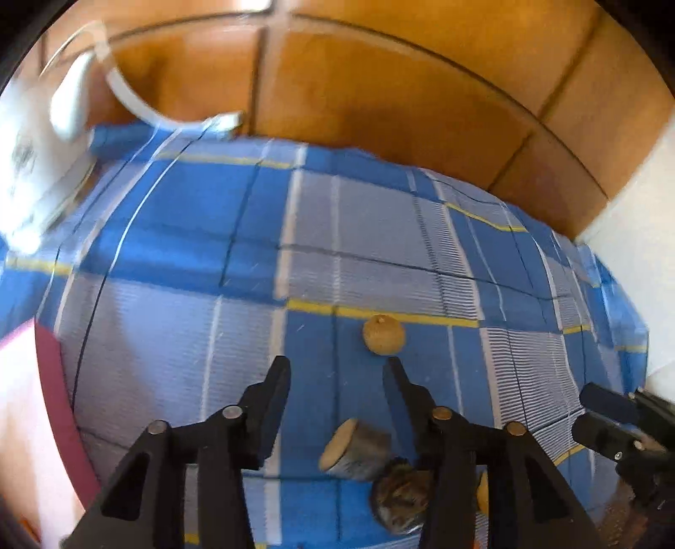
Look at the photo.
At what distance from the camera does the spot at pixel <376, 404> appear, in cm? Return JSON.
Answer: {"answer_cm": 15.2}
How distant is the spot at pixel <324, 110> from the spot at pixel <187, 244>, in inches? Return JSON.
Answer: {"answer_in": 9.2}
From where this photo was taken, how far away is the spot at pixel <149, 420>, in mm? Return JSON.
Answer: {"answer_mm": 106}
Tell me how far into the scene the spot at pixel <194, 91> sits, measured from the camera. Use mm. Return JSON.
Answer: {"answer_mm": 211}
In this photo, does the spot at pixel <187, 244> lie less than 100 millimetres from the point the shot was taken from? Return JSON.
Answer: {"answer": false}
